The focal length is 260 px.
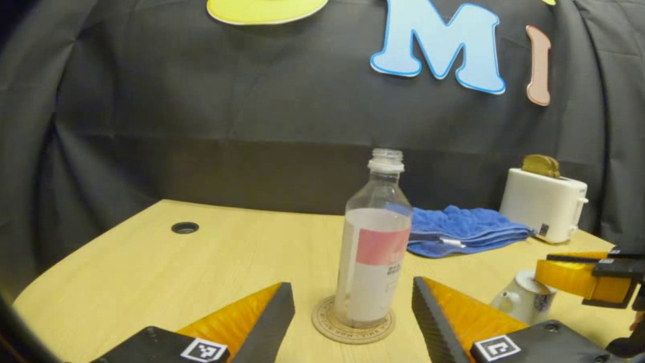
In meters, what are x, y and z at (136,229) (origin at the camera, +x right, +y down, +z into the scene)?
(-0.381, 0.111, 0.411)

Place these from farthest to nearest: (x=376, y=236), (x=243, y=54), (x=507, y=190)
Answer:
(x=507, y=190) → (x=243, y=54) → (x=376, y=236)

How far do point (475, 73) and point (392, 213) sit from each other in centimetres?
57.3

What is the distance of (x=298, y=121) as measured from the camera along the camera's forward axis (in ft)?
1.718

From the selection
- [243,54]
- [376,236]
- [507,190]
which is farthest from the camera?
[507,190]

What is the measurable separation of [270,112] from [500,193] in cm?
66.1

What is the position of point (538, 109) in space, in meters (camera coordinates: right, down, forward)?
(0.669, -0.256, 0.558)

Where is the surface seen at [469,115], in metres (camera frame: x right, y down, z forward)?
(0.363, -0.186, 0.541)

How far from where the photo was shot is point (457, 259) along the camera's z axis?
0.390 metres

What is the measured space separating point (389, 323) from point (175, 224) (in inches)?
17.50

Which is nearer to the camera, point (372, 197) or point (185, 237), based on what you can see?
point (372, 197)

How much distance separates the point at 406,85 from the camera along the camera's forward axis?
0.518 meters

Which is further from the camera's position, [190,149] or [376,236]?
[190,149]

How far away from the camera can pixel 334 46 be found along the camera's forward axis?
0.489 m

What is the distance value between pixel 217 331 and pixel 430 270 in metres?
0.355

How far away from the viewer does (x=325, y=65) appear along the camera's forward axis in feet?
1.635

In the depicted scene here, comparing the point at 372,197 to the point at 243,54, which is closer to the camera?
the point at 372,197

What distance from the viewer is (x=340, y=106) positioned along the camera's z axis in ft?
1.712

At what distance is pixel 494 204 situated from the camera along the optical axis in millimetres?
612

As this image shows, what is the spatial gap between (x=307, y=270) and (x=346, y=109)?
371mm

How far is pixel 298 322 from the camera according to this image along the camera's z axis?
0.803 feet

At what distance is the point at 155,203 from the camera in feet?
1.865

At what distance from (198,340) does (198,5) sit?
715 mm
